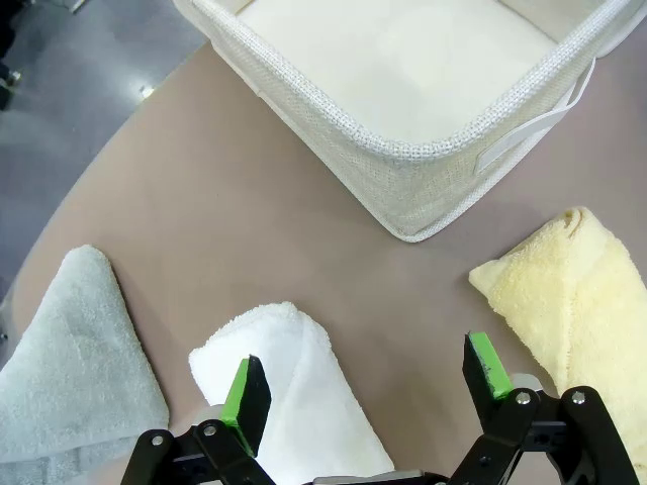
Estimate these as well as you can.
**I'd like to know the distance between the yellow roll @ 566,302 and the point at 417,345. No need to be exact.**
Around 4 inches.

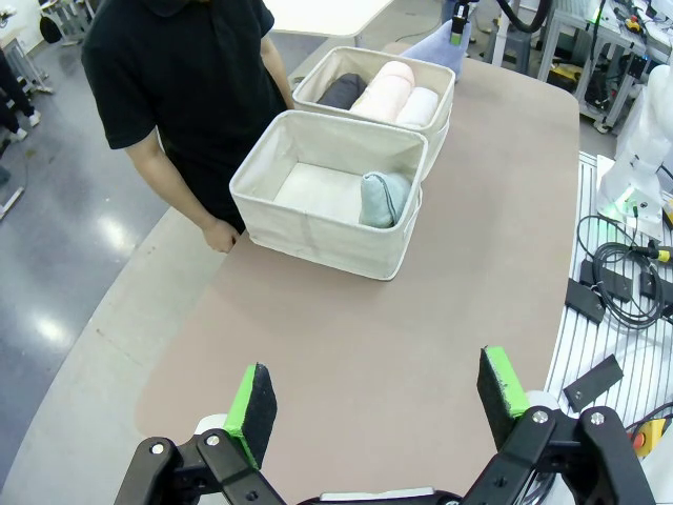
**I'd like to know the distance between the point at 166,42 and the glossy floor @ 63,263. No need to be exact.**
Around 71 inches.

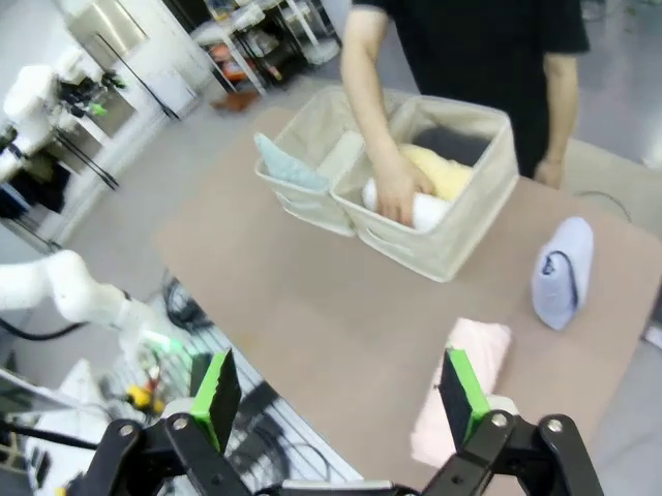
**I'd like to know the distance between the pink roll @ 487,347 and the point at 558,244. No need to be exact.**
Around 7 inches.

